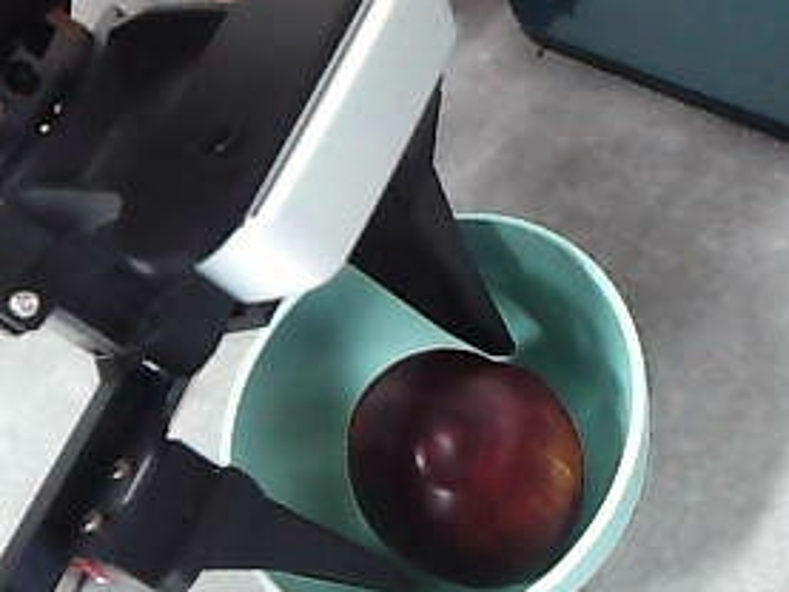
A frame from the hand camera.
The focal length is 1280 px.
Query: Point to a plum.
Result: (468, 473)
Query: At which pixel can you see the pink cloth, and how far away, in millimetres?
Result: can't see any pink cloth
